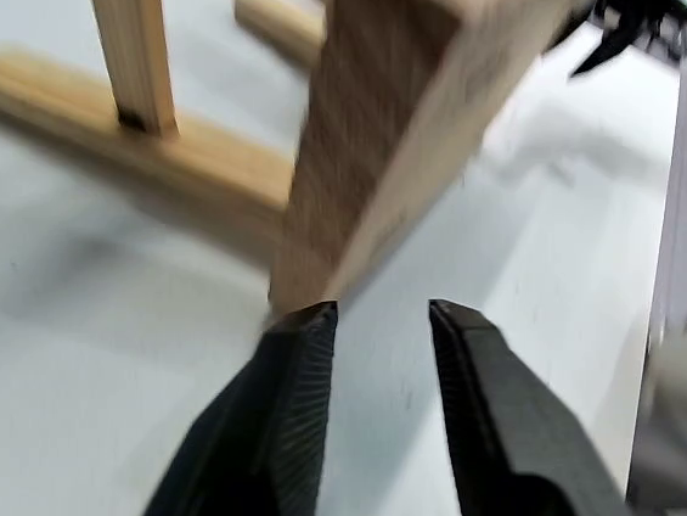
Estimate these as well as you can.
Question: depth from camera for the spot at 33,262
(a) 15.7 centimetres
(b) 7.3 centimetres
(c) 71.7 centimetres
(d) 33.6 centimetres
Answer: (a) 15.7 centimetres

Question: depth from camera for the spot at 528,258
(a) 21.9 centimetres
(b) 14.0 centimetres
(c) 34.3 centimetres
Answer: (a) 21.9 centimetres

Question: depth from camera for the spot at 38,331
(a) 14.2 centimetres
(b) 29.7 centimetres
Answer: (a) 14.2 centimetres

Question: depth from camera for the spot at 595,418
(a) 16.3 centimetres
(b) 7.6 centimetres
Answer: (a) 16.3 centimetres

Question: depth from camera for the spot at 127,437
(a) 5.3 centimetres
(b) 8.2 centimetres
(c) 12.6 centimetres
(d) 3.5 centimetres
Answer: (c) 12.6 centimetres

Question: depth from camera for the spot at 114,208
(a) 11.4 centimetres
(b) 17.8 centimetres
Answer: (b) 17.8 centimetres

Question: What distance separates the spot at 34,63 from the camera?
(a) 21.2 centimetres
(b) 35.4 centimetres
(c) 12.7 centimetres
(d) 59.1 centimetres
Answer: (a) 21.2 centimetres

